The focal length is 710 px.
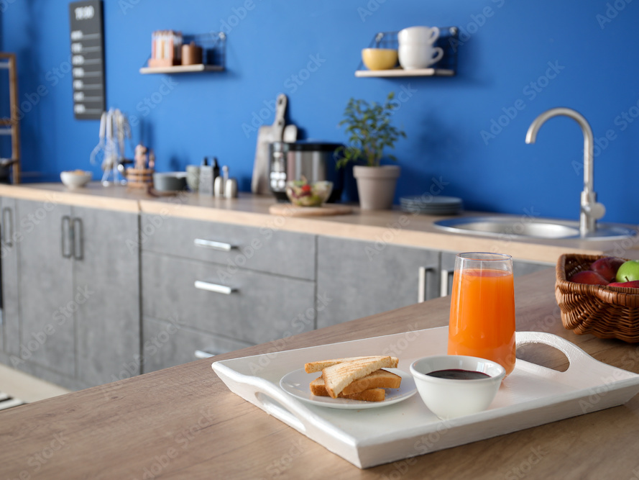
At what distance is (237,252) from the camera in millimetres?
2725

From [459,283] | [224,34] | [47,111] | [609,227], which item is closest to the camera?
[459,283]

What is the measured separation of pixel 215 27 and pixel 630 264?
9.18ft

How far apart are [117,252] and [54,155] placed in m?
1.70

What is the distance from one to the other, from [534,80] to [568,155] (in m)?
0.30

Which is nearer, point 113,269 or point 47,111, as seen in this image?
point 113,269

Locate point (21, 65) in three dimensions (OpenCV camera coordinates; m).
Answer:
(-1.96, -1.14, 4.68)

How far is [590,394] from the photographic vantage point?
828 mm

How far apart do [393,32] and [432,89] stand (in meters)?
0.30

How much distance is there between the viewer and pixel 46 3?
443 cm

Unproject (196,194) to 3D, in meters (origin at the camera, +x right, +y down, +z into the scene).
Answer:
(-0.58, -0.21, 3.37)

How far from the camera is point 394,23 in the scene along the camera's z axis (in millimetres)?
2910

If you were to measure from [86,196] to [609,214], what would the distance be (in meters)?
2.25

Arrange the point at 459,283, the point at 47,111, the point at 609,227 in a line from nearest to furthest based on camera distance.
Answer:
the point at 459,283, the point at 609,227, the point at 47,111

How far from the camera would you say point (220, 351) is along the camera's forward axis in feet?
9.24

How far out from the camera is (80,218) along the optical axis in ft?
10.9

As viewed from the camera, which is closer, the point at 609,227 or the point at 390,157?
the point at 609,227

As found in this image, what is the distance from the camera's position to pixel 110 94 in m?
4.13

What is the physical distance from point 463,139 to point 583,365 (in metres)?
1.94

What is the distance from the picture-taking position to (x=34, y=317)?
11.8 ft

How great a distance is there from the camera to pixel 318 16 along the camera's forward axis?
3.15 meters

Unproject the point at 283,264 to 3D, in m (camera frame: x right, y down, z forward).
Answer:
(-0.13, 0.09, 2.59)

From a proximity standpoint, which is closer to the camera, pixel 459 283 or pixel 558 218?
pixel 459 283
